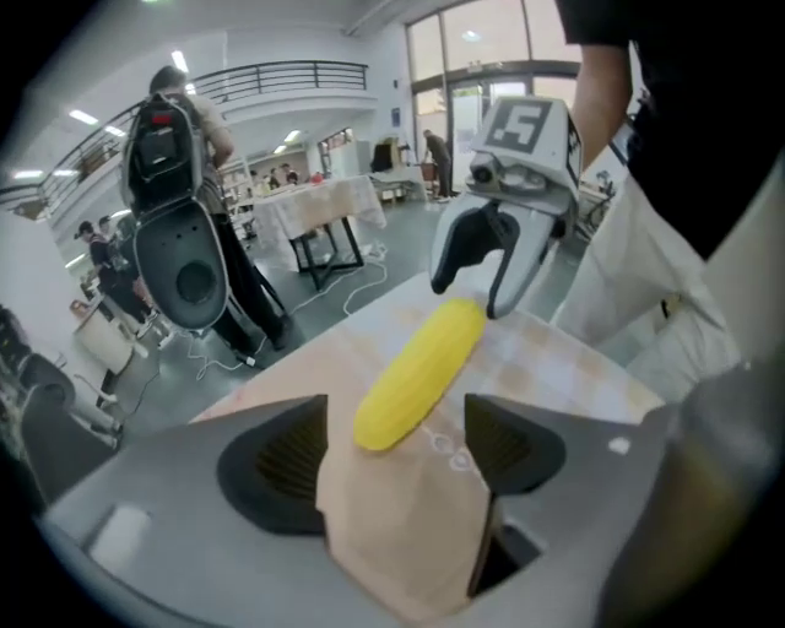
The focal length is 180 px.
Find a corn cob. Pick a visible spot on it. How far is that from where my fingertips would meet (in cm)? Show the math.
Where the fingertips would meet: at (406, 390), depth ≈ 11.0 cm
Corn cob: at (422, 369), depth ≈ 13.6 cm
Forward = object depth − fingertip depth = 13.6 − 11.0 = 2.6 cm
Right of the fingertips ≈ 1.4 cm
Down from the fingertips ≈ -0.5 cm
Straight-line distance = √(forward² + right² + down²) = √(2.6² + 1.4² + (-0.5)²) = 3.0 cm
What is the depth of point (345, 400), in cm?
15.4
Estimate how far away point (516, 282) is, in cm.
12.6
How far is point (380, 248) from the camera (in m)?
1.875
